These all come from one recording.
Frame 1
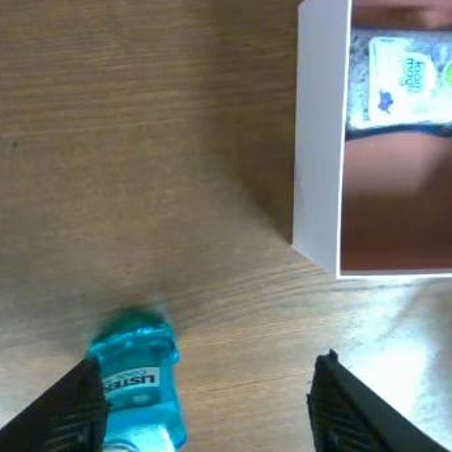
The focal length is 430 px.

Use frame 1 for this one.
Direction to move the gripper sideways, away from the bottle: left.
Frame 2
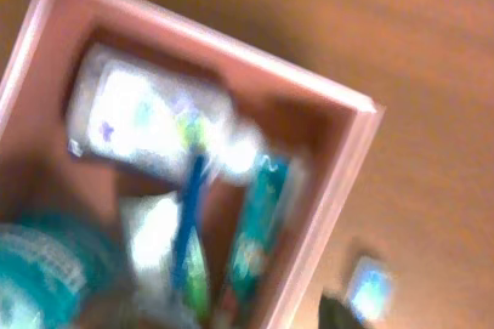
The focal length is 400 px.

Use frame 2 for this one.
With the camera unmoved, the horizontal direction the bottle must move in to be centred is right.
